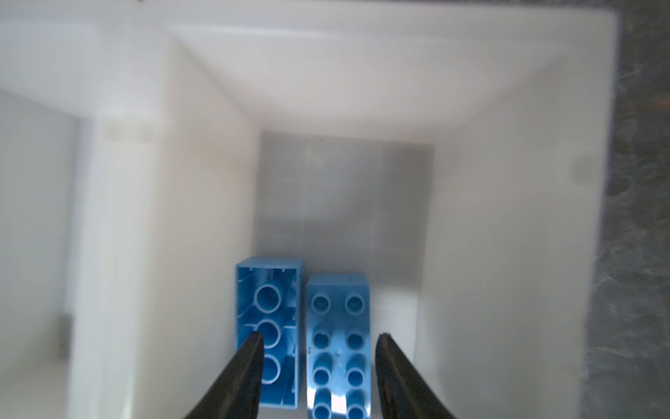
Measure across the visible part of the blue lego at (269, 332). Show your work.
Actual span ~ 3.0 cm
Opposite edges: (237, 332), (300, 333)
Apparent span = sqrt((300 - 237)**2 + (333 - 332)**2) = 63 px
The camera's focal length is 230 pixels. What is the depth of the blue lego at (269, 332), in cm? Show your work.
Depth = focal length * actual span / apparent span = 230 * 3.0 / 63 = 11.0 cm
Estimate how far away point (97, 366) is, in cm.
6.1
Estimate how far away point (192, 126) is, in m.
0.074
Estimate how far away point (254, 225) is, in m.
0.136
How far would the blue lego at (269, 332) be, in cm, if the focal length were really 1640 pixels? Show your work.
Depth = focal length * actual span / apparent span = 1640 * 3.0 / 63 = 78.1 cm
